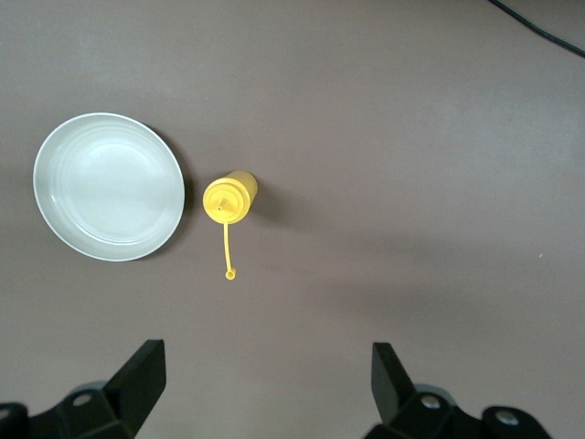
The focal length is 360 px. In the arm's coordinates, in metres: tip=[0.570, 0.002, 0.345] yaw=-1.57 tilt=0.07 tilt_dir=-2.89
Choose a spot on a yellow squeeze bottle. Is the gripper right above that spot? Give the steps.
Yellow squeeze bottle: at (228, 197)
Spot straight below the gripper: (280, 219)
Offset right in the picture ~ -0.048 m
Offset up in the picture ~ 0.049 m
Picture right, in the arm's axes = (cos(yaw), sin(yaw)) = (cos(-1.57), sin(-1.57)) = (0.001, -1.000)
Picture up, in the arm's axes = (-sin(yaw), cos(yaw)) = (1.000, 0.001)
Move = offset right * picture right + offset up * picture up = -0.048 * (0.001, -1.000) + 0.049 * (1.000, 0.001) = (0.049, 0.048) m
Target = tip + move = (0.570, 0.002) + (0.049, 0.048) = (0.619, 0.050) m
Distance to move = sqrt(0.049**2 + 0.048**2) = 0.069 m
Lined up (within 0.02 m)? 0.069 >= 0.02, so no
